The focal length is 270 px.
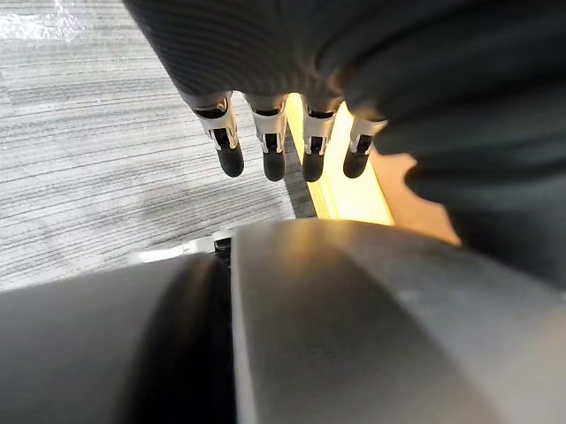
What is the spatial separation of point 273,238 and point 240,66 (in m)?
0.05

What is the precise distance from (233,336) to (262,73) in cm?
6.9

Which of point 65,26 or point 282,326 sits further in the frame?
point 65,26

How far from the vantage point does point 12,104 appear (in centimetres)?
48.2

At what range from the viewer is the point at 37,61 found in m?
0.51

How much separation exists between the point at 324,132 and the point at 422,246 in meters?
0.09

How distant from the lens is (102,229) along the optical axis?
0.52 m

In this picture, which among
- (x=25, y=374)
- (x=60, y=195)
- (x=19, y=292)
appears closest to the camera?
(x=25, y=374)

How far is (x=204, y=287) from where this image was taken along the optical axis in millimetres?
71

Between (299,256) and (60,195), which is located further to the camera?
(60,195)

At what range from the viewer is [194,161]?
1.994ft

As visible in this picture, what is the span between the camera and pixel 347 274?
0.07 meters

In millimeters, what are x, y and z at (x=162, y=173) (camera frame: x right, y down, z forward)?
(-276, -98, 576)

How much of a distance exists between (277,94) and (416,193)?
2.23 inches

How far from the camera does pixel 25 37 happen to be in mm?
503

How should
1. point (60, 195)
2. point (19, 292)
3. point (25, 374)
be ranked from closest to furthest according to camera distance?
point (25, 374)
point (19, 292)
point (60, 195)

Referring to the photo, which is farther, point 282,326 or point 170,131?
point 170,131

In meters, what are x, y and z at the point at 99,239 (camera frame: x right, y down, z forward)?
(-0.364, 0.039, 0.512)

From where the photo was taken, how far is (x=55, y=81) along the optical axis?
1.692 feet

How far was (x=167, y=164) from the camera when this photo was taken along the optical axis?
58.3 cm

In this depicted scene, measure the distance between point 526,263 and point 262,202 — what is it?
0.61 meters

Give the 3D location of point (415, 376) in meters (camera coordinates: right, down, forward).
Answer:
(0.022, 0.028, 0.048)

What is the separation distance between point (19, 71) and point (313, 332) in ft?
2.40
